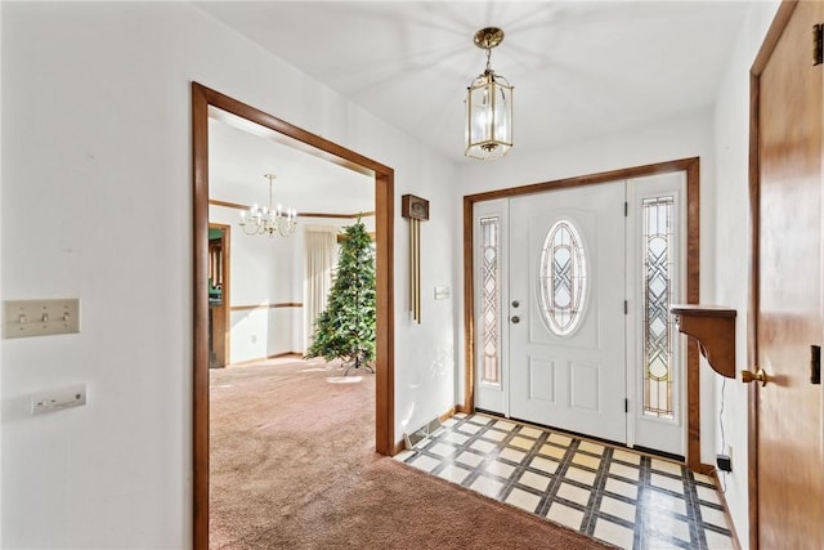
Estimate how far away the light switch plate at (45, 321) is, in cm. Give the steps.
Edges: (2, 319), (79, 316)
Actual size: about 24.3 cm
Apparent size = sqrt((79 - 2)^2 + (319 - 316)^2) = 77 px
Focal length: about 380 px
Depth = focal length * actual size / apparent size = 380 * 24.3 / 77 = 119.9 cm
